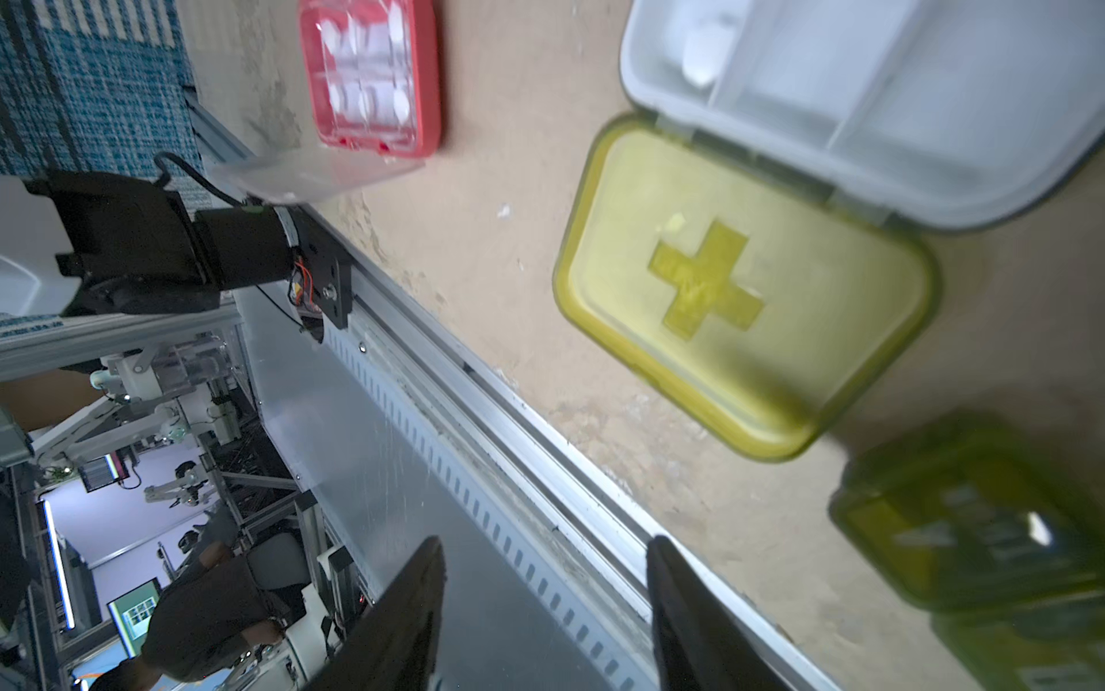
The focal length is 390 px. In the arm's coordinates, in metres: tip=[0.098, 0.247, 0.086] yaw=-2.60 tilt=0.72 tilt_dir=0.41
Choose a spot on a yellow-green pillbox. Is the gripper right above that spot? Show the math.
Yellow-green pillbox: pixel (749, 288)
Where the gripper would land: (681, 423)
Offset right in the picture ≈ 0.015 m
Offset up in the picture ≈ 0.053 m
Picture right, in the arm's axes = (cos(yaw), sin(yaw)) = (cos(-2.60), sin(-2.60)) = (-0.857, -0.516)
Picture up, in the arm's axes = (-sin(yaw), cos(yaw)) = (0.516, -0.857)
Move = offset right × picture right + offset up × picture up = 0.015 × (-0.857, -0.516) + 0.053 × (0.516, -0.857) = (0.014, -0.053) m
New position = tip + move = (0.098, 0.247) + (0.014, -0.053) = (0.112, 0.194) m
Distance to move = √(0.014² + (-0.053)²) = 0.055 m
Lined up (within 0.02 m)? 0.055 ≥ 0.02, so no
